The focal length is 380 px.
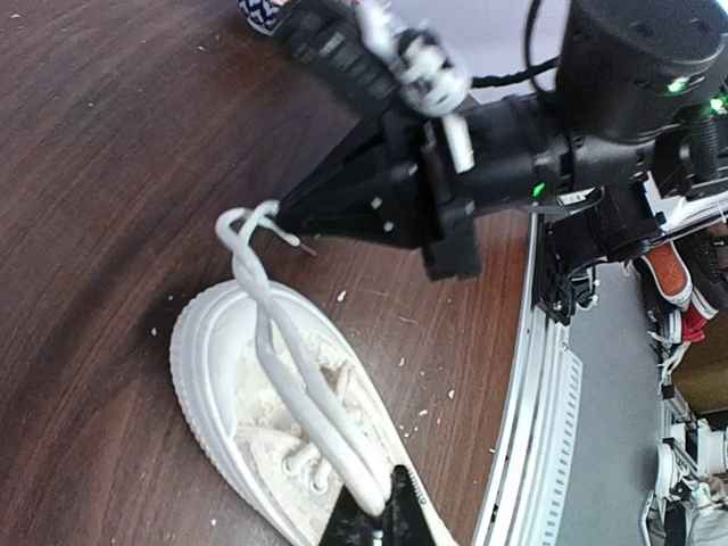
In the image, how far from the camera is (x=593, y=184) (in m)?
0.16

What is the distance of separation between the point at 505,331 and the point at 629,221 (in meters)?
0.18

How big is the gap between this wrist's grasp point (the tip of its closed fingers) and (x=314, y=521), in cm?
8.3

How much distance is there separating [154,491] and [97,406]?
0.05 metres

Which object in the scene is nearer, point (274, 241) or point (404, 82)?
point (404, 82)

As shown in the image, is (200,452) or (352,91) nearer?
(352,91)

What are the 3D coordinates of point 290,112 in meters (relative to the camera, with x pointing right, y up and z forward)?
(-0.067, 0.139, 0.283)

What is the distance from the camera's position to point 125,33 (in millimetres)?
213

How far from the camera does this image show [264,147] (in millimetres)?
259

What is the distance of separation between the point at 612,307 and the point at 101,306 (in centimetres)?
62.6

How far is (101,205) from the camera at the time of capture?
183 millimetres

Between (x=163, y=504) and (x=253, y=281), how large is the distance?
5.11 inches

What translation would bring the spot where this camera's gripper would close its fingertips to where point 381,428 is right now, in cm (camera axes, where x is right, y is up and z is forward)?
(0.3, -2.3, 9.9)

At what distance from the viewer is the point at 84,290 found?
0.546 feet

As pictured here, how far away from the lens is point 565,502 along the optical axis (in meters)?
0.33

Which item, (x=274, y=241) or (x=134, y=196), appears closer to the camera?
(x=134, y=196)

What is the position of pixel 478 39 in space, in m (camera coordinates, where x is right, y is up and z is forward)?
(0.139, 0.326, 0.426)

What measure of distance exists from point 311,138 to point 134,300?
0.597 ft

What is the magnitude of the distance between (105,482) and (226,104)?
26.0 centimetres

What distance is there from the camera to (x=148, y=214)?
0.652ft

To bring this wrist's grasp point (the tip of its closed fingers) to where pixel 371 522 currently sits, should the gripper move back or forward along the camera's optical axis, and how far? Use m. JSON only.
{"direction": "back", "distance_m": 0.024}

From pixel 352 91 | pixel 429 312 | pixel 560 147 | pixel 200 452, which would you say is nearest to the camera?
pixel 352 91

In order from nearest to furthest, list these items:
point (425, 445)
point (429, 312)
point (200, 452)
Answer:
1. point (200, 452)
2. point (425, 445)
3. point (429, 312)

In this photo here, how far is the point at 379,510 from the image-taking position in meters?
0.07

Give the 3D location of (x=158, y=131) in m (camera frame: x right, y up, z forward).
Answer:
(-0.144, 0.102, 0.215)

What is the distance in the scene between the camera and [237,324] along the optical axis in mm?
162

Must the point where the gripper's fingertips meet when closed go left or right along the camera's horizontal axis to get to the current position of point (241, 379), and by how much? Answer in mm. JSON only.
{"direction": "left", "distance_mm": 60}
